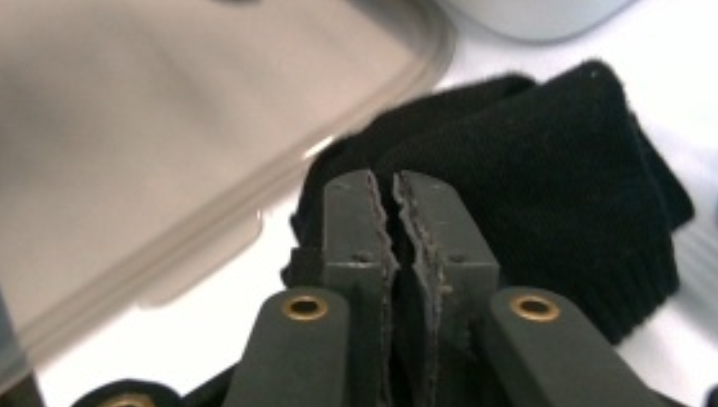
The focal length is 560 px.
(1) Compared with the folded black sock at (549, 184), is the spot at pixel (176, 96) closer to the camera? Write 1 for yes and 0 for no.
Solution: 0
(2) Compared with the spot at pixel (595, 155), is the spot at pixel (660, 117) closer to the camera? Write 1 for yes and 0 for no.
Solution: 0
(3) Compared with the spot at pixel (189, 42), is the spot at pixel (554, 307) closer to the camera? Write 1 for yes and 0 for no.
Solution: 1
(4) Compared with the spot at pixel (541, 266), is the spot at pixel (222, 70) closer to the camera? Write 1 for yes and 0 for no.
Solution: 0
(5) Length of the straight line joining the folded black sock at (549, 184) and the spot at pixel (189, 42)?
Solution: roughly 168 mm
